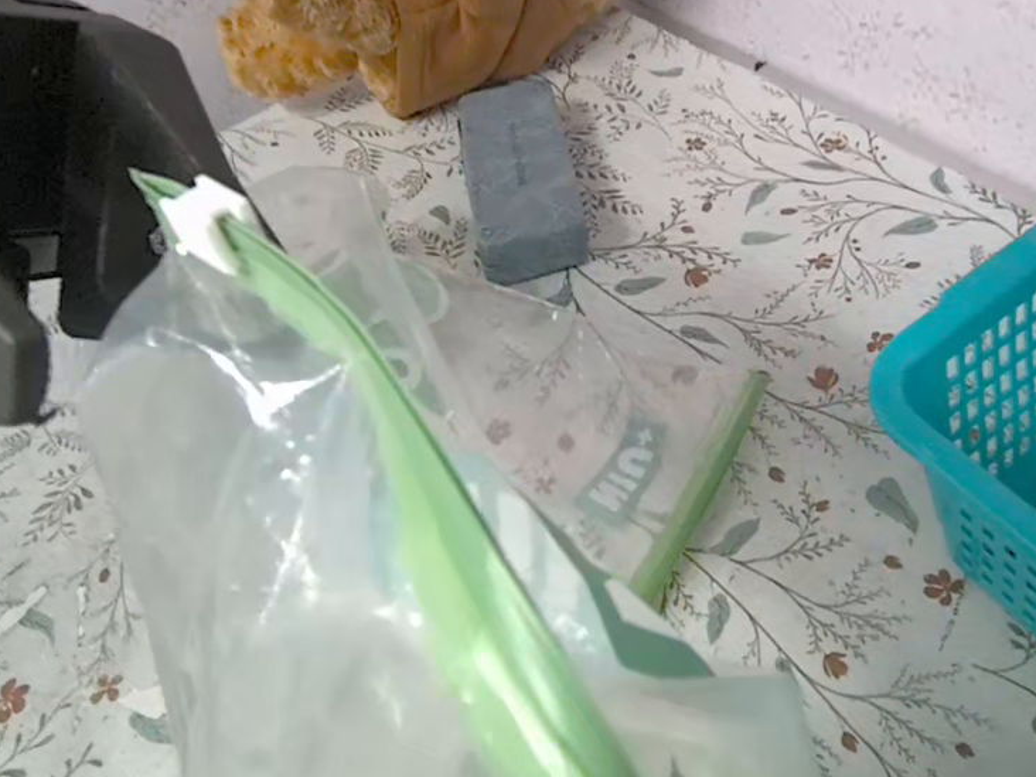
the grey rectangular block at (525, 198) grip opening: 66 mm.
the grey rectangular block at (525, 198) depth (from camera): 585 mm.
